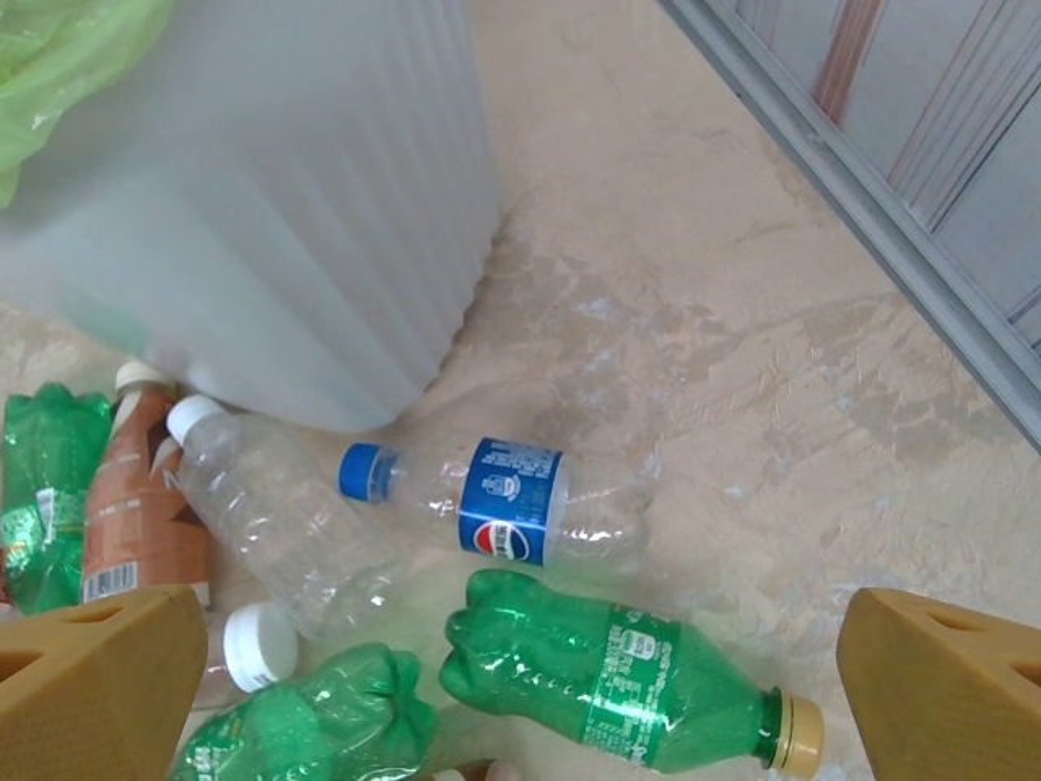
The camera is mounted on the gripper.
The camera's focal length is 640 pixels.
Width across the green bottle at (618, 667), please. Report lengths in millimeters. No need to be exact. 58
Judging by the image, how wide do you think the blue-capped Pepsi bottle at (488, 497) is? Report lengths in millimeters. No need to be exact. 54
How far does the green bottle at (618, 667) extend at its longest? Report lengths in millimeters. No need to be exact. 146
